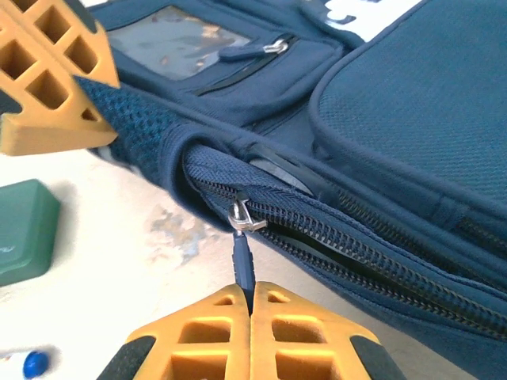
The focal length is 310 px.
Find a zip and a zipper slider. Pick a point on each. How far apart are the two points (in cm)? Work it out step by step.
Zip: at (273, 51), depth ≈ 20.4 cm
Zipper slider: at (242, 221), depth ≈ 9.4 cm
Offset in the image plane ≈ 10.1 cm
Depth offset = 20.4 - 9.4 = 11.0 cm
Straight-line distance = √(offset in the image plane² + depth offset²) = √(10.1² + 11.0²) = 14.9 cm
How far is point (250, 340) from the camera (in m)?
0.062
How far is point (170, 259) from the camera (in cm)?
20.8
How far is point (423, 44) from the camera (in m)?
0.177
